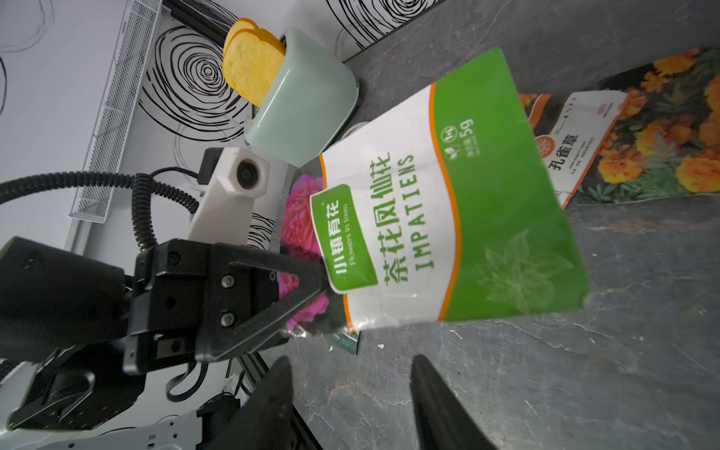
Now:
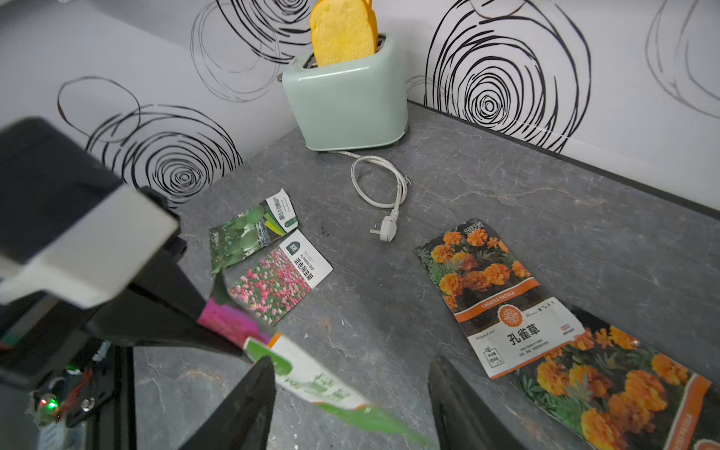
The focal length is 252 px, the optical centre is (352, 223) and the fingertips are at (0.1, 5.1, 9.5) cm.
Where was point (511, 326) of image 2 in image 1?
[547, 156]
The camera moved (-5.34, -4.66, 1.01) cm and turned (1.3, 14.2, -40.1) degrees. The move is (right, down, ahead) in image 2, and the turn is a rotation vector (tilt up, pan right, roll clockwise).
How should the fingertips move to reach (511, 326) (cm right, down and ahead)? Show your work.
Match in image 1: (547, 156)
Lens distortion: small, but non-square pixels can throw off triangulation
Depth ≈ 28.2 cm
Right of the camera ≈ 17.8 cm
Down from the camera ≈ 10.8 cm
Offset = (right, down, depth) − fingertips = (17.8, 10.8, 28.2) − (0.1, 5.1, 9.5) = (17.7, 5.7, 18.7) cm
Between the fingers? no
